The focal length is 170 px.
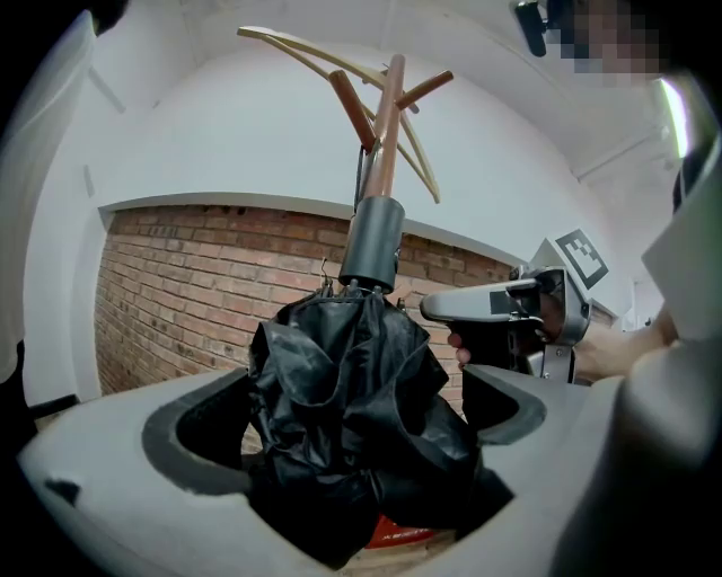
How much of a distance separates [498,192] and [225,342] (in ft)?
4.01

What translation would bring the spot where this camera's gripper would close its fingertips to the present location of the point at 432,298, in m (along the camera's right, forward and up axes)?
(0.057, 0.039, 0.044)

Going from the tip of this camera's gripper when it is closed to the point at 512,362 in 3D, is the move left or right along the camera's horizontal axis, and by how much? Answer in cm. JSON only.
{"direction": "right", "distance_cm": 15.0}

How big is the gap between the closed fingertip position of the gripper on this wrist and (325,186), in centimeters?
50.6

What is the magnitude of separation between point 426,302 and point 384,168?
0.13 meters

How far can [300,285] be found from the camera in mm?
556

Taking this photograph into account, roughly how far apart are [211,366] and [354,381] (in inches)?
29.49

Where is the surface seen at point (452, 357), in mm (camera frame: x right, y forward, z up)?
(367, 609, -284)

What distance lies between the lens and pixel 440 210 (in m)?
0.49

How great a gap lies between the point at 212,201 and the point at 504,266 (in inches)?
49.96

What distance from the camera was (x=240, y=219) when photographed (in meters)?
0.55

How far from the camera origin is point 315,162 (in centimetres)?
45.7

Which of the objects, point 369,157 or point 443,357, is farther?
point 443,357

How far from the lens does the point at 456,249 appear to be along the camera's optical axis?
2.115ft

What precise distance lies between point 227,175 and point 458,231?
0.79 metres

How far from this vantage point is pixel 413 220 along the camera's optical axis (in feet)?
1.58

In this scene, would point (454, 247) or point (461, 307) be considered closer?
point (461, 307)

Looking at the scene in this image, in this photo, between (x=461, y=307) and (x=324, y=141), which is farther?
(x=324, y=141)

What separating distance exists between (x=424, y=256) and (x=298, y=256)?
46.4 centimetres

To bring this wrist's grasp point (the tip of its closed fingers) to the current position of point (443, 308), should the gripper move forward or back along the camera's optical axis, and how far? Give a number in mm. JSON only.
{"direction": "forward", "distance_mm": 33}

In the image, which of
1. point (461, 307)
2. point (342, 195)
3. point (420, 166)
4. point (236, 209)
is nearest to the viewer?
point (461, 307)

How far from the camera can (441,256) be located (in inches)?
24.93

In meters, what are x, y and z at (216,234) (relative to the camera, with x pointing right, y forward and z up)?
(-0.566, 0.528, 0.206)

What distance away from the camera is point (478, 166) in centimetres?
54.5

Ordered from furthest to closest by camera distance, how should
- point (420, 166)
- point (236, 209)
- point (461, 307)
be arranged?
1. point (236, 209)
2. point (420, 166)
3. point (461, 307)

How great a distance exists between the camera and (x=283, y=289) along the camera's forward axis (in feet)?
1.80

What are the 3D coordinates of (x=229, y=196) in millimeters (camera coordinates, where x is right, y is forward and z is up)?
(-436, 439, 301)
